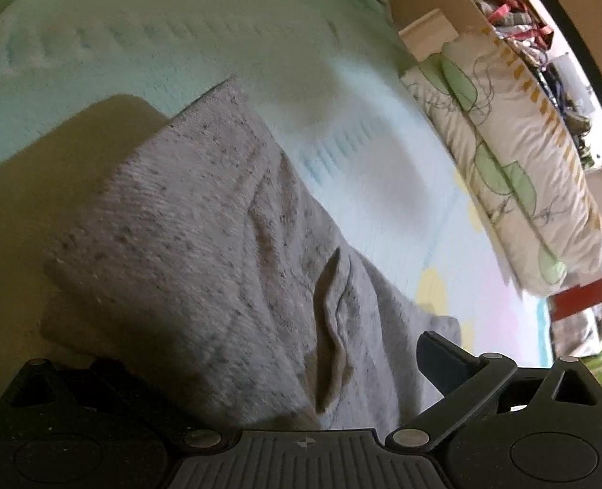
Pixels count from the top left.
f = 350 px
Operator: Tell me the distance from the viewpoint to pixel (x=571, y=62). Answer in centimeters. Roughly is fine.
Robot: 117 centimeters or so.
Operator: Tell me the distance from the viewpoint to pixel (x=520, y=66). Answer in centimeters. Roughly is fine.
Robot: 61 centimeters or so.
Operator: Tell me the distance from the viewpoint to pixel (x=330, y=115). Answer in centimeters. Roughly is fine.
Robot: 32 centimeters or so.
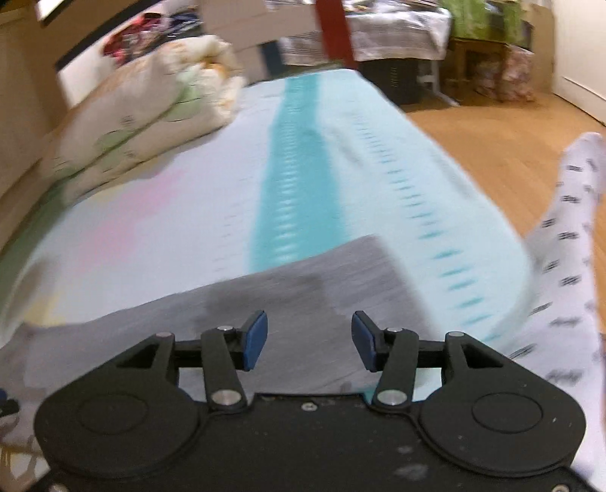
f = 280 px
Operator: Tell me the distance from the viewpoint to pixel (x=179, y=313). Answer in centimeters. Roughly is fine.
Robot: 27 centimeters or so.
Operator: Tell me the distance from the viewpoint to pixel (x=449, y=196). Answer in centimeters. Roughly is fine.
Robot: 30 centimeters or so.
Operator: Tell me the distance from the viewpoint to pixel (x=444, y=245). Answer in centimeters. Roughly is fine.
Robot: 26 centimeters or so.
